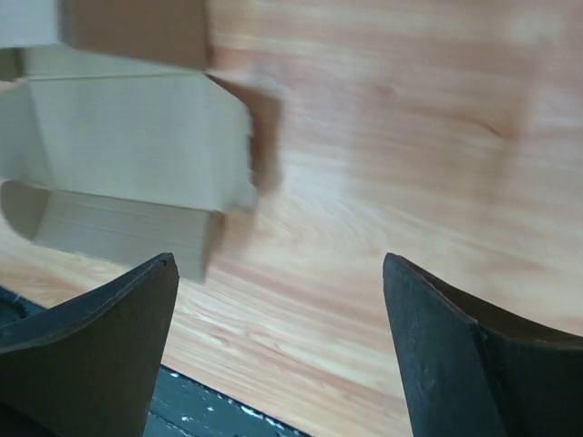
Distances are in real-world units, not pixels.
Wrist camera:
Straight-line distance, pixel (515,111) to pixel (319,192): 4.2 in.
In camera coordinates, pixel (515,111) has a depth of 7.0 in.
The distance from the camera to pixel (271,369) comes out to 11.8 in.
